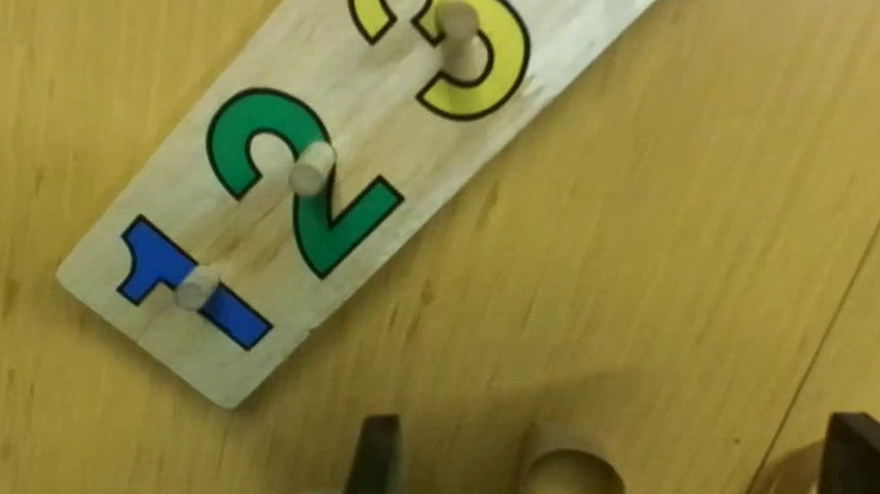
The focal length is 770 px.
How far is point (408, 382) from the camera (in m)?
0.208
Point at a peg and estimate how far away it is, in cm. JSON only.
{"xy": [316, 163], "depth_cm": 16.7}
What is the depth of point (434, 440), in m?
0.216
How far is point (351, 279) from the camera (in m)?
0.184
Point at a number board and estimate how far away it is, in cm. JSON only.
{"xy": [349, 78], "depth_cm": 16.5}
